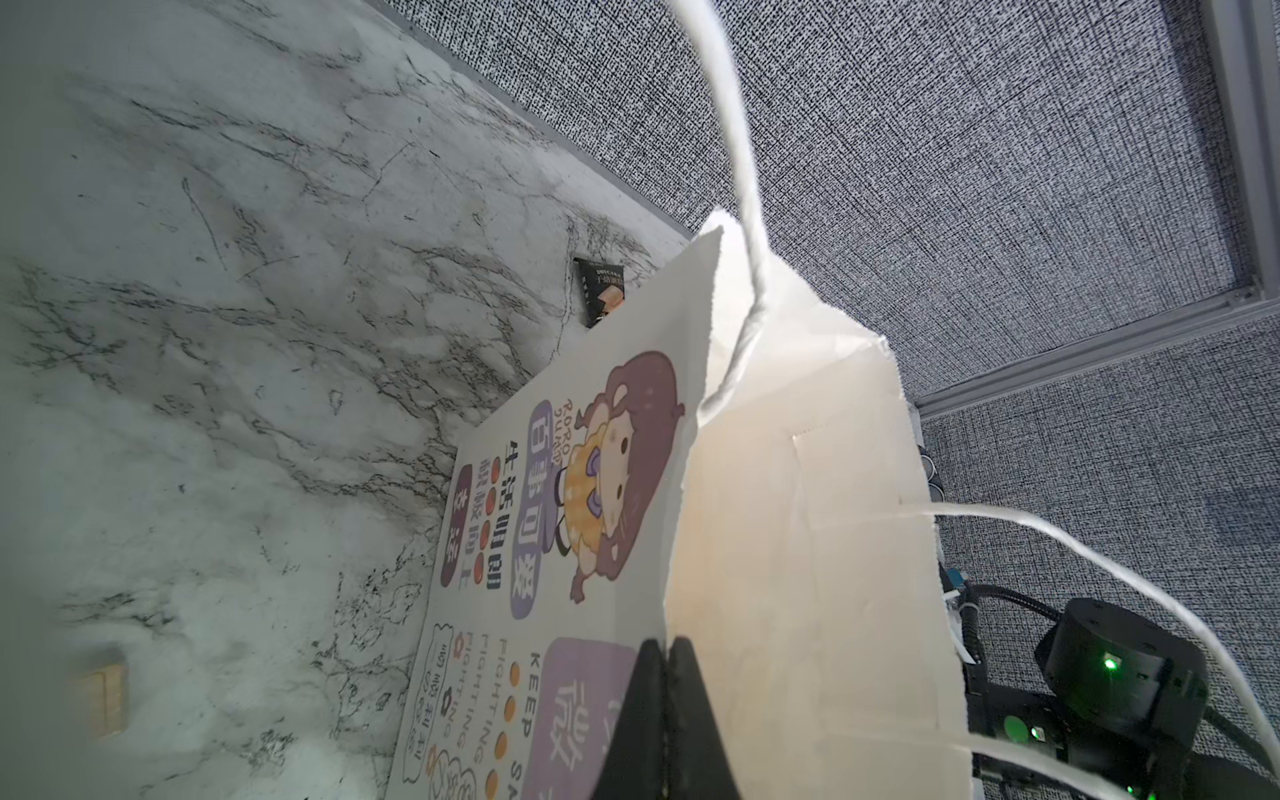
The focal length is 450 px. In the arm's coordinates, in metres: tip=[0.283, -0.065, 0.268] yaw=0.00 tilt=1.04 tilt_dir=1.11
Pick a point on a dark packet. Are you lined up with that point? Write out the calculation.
Dark packet: at (602, 276)
Going straight down, the gripper lands at: (585, 660)
Offset right in the image ≈ 0.119 m
Offset up in the image ≈ 0.312 m
Image right, in the arm's axes = (cos(yaw), sin(yaw)) = (cos(0.00), sin(0.00)) = (1.000, 0.000)
Image up, in the arm's axes = (-sin(yaw), cos(yaw)) = (0.000, 1.000)
Move = offset right × image right + offset up × image up = 0.119 × (1.000, 0.000) + 0.312 × (0.000, 1.000) = (0.119, 0.312) m
New position = tip + move = (0.283, -0.065) + (0.119, 0.312) = (0.402, 0.247) m
Distance to move = √(0.119² + 0.312²) = 0.334 m
Lined up (within 0.02 m)? 0.334 ≥ 0.02, so no
